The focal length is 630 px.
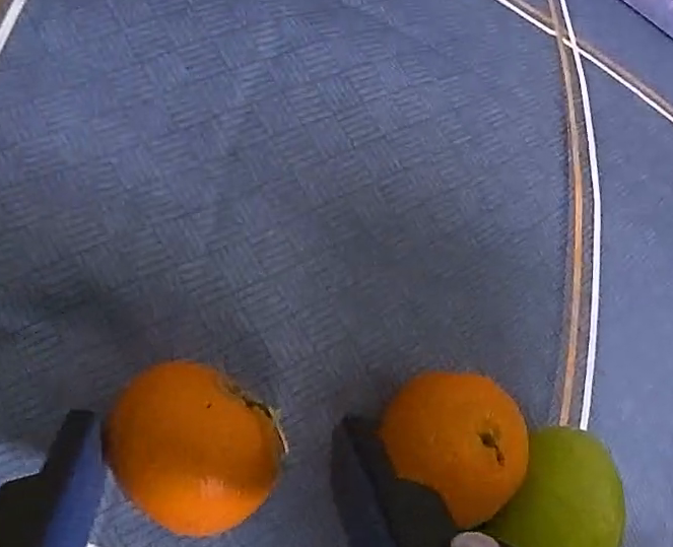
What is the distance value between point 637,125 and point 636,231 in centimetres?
5.6

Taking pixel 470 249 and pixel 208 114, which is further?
pixel 470 249

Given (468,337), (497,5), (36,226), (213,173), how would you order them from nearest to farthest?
(36,226) → (213,173) → (468,337) → (497,5)

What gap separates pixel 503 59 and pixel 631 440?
0.468 feet

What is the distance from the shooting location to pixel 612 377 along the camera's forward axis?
0.647 feet

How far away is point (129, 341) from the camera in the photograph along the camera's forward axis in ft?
0.434

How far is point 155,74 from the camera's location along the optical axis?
0.505 ft

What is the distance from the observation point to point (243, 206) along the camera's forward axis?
0.154m

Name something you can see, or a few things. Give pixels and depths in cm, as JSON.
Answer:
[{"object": "orange fruit", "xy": [196, 445], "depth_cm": 10.6}, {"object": "green fruit", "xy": [561, 496], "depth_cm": 14.0}]

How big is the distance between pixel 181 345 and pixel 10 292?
4.1 centimetres

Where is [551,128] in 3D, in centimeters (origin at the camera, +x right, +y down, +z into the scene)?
(8.1, -5.2, 21.7)

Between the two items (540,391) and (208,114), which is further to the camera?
(540,391)

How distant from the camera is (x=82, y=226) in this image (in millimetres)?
134

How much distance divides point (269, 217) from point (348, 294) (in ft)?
0.092

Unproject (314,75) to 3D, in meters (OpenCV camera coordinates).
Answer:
(-0.005, -0.058, 0.176)

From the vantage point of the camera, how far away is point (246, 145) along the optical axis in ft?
0.523

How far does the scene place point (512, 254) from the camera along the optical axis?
19.0 centimetres

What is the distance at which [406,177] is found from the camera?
0.589ft
